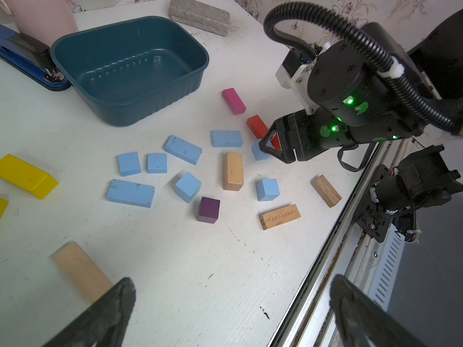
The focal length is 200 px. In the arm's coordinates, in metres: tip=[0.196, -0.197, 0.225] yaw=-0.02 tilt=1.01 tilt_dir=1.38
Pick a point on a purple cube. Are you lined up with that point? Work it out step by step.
Purple cube: pixel (208, 210)
Spot straight below the gripper: (194, 292)
Gap right in the picture ≈ 0.010 m
Gap up in the picture ≈ 0.103 m
Picture right, in the arm's axes = (cos(yaw), sin(yaw)) = (cos(-0.02), sin(-0.02)) = (1.000, -0.020)
Picture up, in the arm's axes = (-sin(yaw), cos(yaw)) = (0.020, 1.000)
Move = gap right × picture right + gap up × picture up = 0.010 × (1.000, -0.020) + 0.103 × (0.020, 1.000) = (0.012, 0.103) m
Goal = tip + move = (0.196, -0.197) + (0.012, 0.103) = (0.208, -0.094) m
Distance to move = √(0.012² + 0.103²) = 0.104 m
Lined up (within 0.02 m)? 0.104 ≥ 0.02, so no
